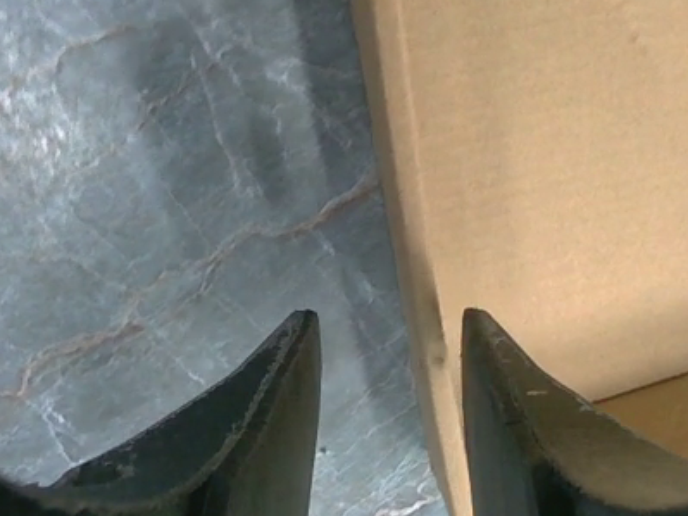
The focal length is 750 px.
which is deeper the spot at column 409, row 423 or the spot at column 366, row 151 the spot at column 409, row 423
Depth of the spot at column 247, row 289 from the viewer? around 173 mm
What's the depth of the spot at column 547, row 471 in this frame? around 73 mm
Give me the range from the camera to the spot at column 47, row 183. around 155 mm
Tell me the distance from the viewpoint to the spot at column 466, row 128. around 168 mm
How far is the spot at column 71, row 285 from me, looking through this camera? around 164 mm
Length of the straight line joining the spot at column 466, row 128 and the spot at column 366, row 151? around 24 mm
